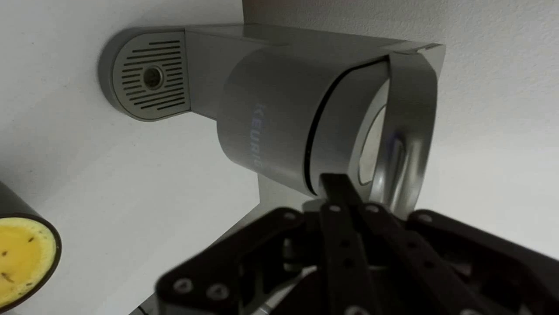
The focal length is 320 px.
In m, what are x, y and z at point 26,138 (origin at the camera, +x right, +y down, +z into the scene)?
(-0.257, -0.021, 0.325)

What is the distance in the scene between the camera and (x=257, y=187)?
69.0 cm

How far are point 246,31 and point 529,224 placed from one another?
0.638 metres

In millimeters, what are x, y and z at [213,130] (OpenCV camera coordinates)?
(-110, -47, 531)

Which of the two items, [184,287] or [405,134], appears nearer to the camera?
[184,287]

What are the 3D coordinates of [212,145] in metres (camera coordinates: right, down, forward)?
(-0.115, -0.022, 0.539)

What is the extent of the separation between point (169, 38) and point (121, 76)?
0.074 m

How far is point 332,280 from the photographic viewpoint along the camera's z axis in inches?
3.11

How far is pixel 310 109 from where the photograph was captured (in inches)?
8.61

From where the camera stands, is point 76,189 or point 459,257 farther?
point 76,189

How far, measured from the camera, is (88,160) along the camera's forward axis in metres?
0.381

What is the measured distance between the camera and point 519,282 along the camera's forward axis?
95 mm

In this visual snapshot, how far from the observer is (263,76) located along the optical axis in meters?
0.243

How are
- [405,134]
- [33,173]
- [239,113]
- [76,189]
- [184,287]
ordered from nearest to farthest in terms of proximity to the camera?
[184,287] → [405,134] → [239,113] → [33,173] → [76,189]

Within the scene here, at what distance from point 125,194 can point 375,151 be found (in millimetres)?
347

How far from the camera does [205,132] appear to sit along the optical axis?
1.701 ft

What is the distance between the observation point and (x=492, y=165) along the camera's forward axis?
1.998 feet

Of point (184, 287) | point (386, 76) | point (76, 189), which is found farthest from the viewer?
point (76, 189)

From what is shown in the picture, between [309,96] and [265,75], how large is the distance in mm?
43

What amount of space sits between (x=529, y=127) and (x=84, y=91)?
2.202 feet

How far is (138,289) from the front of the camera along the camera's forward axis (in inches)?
20.19

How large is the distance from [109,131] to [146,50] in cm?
10.9

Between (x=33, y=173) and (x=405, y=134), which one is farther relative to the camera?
(x=33, y=173)
